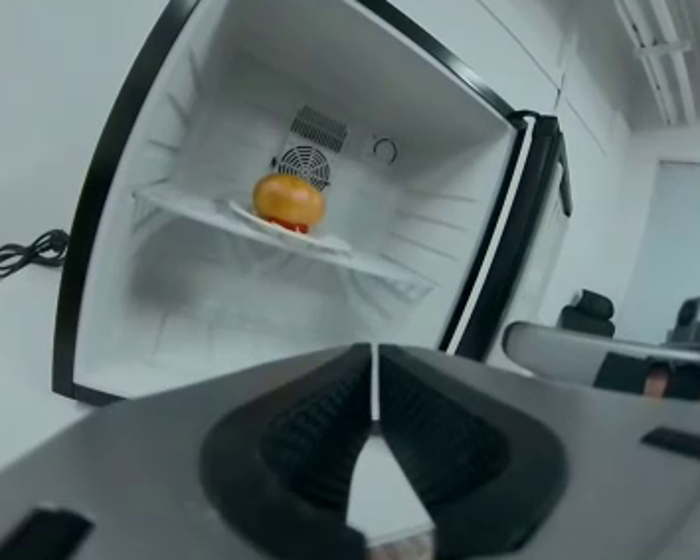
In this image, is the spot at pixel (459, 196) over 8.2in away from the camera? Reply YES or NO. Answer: YES.
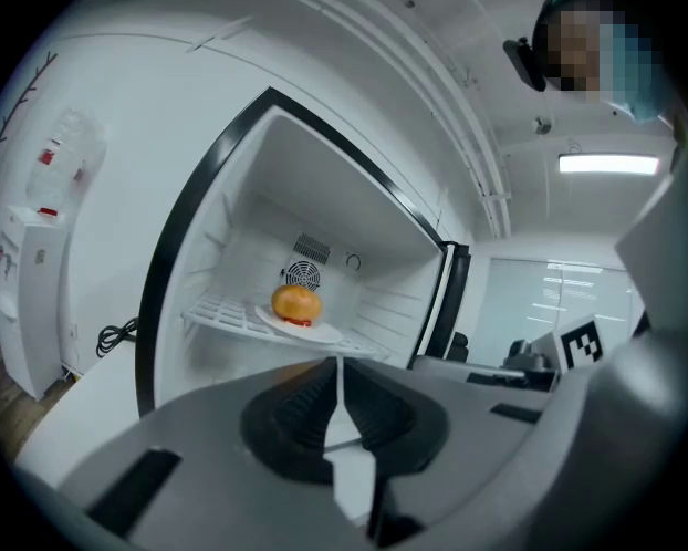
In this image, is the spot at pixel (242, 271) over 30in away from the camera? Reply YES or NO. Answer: NO.
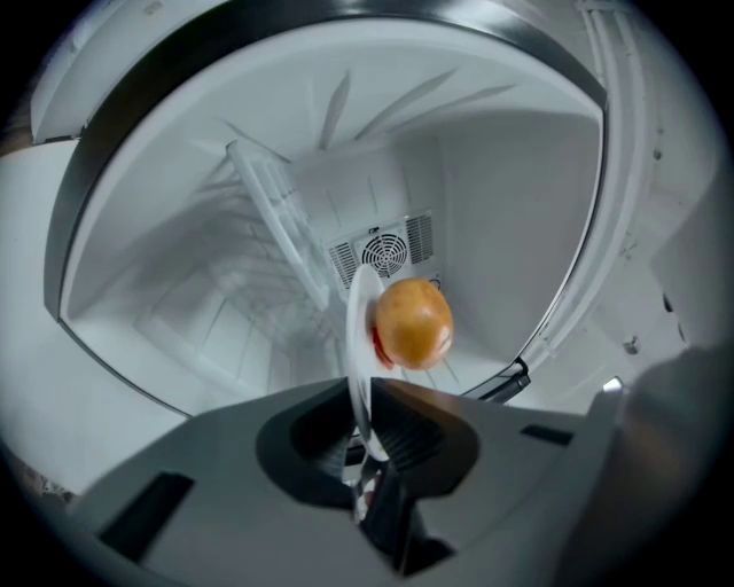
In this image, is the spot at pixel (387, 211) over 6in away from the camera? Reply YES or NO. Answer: YES.
